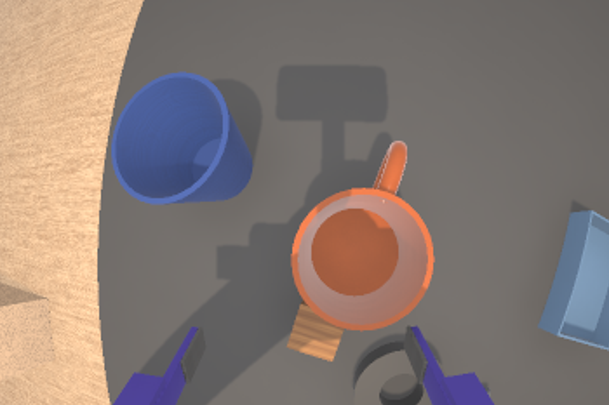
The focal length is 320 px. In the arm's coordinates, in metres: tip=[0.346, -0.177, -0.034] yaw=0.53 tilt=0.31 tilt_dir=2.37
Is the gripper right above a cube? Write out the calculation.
Cube: at (314, 334)
Going straight down, the gripper lands at: (311, 319)
Gap right in the picture ≈ 0.003 m
Gap up in the picture ≈ -0.010 m
Picture right, in the arm's axes = (cos(yaw), sin(yaw)) = (cos(0.53), sin(0.53)) = (0.863, 0.506)
Picture up, in the arm's axes = (-sin(yaw), cos(yaw)) = (-0.506, 0.863)
Move = gap right * picture right + gap up * picture up = 0.003 * (0.863, 0.506) + (-0.010) * (-0.506, 0.863) = (0.008, -0.007) m
Goal = tip + move = (0.346, -0.177) + (0.008, -0.007) = (0.354, -0.184) m
Distance to move = sqrt(0.008^2 + (-0.007)^2) = 0.011 m
Lined up (within 0.02 m)? 0.011 < 0.02, so yes
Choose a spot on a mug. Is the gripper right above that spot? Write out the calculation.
Mug: at (364, 252)
Going straight down, the gripper lands at: (311, 319)
Gap right in the picture ≈ 0.036 m
Gap up in the picture ≈ 0.040 m
Picture right, in the arm's axes = (cos(yaw), sin(yaw)) = (cos(0.53), sin(0.53)) = (0.863, 0.506)
Picture up, in the arm's axes = (-sin(yaw), cos(yaw)) = (-0.506, 0.863)
Move = gap right * picture right + gap up * picture up = 0.036 * (0.863, 0.506) + 0.040 * (-0.506, 0.863) = (0.011, 0.053) m
Goal = tip + move = (0.346, -0.177) + (0.011, 0.053) = (0.357, -0.124) m
Distance to move = sqrt(0.011^2 + 0.053^2) = 0.054 m
Lined up (within 0.02 m)? 0.054 >= 0.02, so no
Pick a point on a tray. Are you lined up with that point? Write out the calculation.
Tray: at (594, 280)
Going straight down, the gripper lands at: (311, 319)
Gap right in the picture ≈ 0.248 m
Gap up in the picture ≈ 0.005 m
Picture right, in the arm's axes = (cos(yaw), sin(yaw)) = (cos(0.53), sin(0.53)) = (0.863, 0.506)
Picture up, in the arm's axes = (-sin(yaw), cos(yaw)) = (-0.506, 0.863)
Move = gap right * picture right + gap up * picture up = 0.248 * (0.863, 0.506) + 0.005 * (-0.506, 0.863) = (0.211, 0.130) m
Goal = tip + move = (0.346, -0.177) + (0.211, 0.130) = (0.557, -0.047) m
Distance to move = sqrt(0.211^2 + 0.130^2) = 0.248 m
Lined up (within 0.02 m)? 0.248 >= 0.02, so no
